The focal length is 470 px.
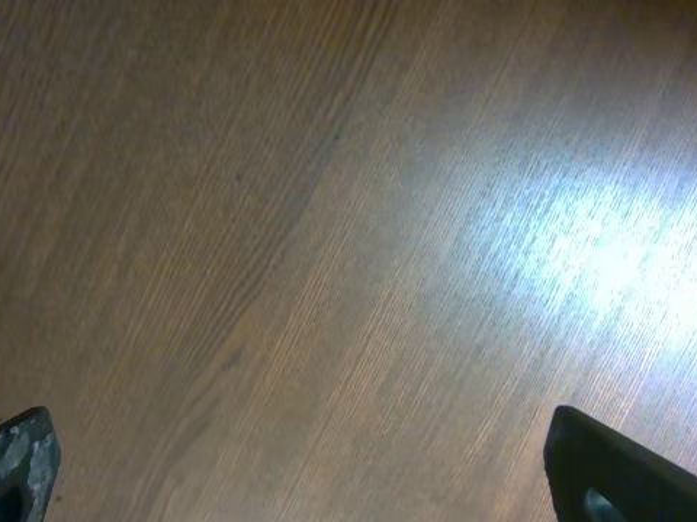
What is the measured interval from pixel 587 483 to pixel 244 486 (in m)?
0.28

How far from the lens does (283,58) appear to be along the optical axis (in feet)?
0.95

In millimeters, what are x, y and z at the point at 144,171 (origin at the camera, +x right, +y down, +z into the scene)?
(-126, -55, 279)

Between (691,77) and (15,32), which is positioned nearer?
(15,32)

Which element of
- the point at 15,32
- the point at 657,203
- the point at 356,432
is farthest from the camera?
the point at 657,203

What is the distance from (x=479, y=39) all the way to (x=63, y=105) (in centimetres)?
26.5

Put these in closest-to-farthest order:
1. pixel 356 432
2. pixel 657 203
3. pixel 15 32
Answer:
1. pixel 15 32
2. pixel 356 432
3. pixel 657 203

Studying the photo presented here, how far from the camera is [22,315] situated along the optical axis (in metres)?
0.27

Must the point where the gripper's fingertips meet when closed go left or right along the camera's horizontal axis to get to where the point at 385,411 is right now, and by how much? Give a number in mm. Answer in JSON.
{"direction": "right", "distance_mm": 34}

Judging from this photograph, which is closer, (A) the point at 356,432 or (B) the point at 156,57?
(B) the point at 156,57

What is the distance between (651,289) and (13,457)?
1.314 feet

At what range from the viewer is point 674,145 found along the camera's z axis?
352 millimetres

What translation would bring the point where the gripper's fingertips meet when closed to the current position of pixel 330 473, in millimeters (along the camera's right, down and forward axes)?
(-4, 114, 233)

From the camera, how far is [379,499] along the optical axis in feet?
1.11

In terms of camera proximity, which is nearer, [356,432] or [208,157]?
[208,157]

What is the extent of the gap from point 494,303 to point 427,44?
17.9 centimetres

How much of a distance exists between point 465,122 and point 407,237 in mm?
84

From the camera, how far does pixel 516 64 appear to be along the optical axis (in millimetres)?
321

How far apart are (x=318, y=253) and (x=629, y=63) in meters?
0.25

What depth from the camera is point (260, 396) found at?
31.1 cm

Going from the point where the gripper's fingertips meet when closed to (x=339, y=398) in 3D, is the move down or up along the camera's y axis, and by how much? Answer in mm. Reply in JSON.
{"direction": "down", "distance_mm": 59}

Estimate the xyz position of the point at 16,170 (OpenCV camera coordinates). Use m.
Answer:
(-0.199, -0.055, 0.263)

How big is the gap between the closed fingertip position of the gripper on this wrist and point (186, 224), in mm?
222

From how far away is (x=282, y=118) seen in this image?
0.29 m

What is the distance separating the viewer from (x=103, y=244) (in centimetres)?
27.9

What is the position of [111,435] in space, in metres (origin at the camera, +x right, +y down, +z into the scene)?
(-0.155, 0.114, 0.293)

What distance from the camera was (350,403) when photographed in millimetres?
325
